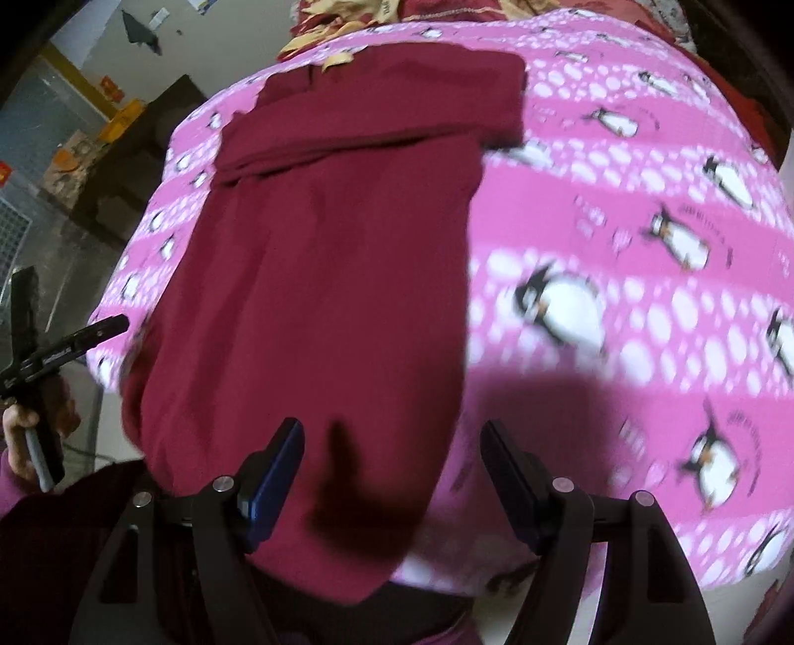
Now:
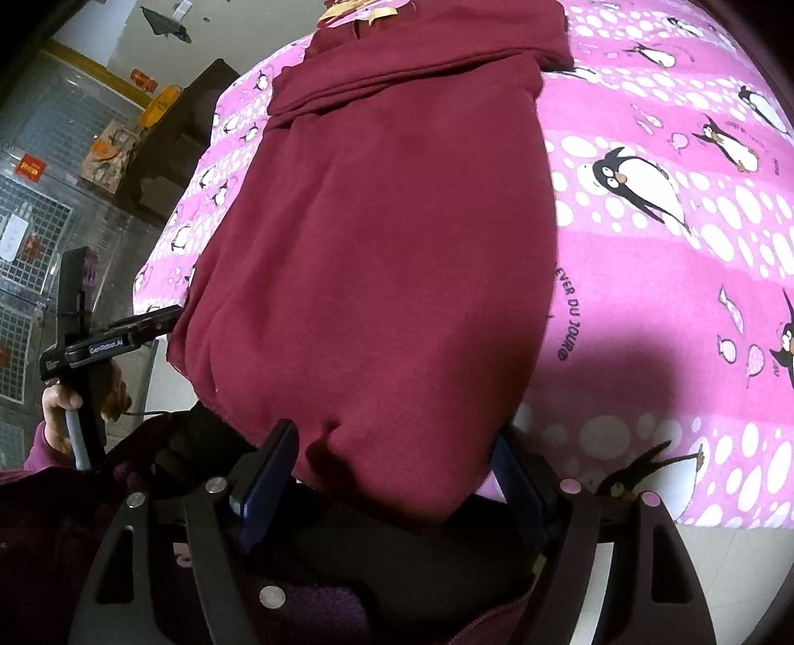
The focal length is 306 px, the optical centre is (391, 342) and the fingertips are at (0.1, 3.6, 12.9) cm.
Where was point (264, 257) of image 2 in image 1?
[204, 348]
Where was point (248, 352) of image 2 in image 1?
[195, 451]
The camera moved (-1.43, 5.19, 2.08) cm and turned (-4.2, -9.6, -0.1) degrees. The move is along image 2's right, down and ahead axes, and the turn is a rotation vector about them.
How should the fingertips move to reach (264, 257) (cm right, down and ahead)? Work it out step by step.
Match in image 1: (204, 348)
Lens distortion: too large to triangulate
Depth by eye ≈ 18.5 cm
Right of the camera ≈ -8.4 cm
Down from the camera ≈ -5.6 cm
From the fingertips = (right, down, depth) − fingertips = (-8.4, -5.6, 18.5) − (0.1, 3.6, 12.9) = (-8.5, -9.2, 5.6) cm
Between the fingers? no
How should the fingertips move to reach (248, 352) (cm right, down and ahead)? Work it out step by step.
Match in image 1: (195, 451)
Lens distortion: too large to triangulate
Depth by eye ≈ 15.8 cm
Right of the camera ≈ -8.0 cm
Down from the camera ≈ 0.6 cm
From the fingertips = (right, down, depth) − fingertips = (-8.0, 0.6, 15.8) − (0.1, 3.6, 12.9) = (-8.1, -3.0, 2.9) cm
Between the fingers? no
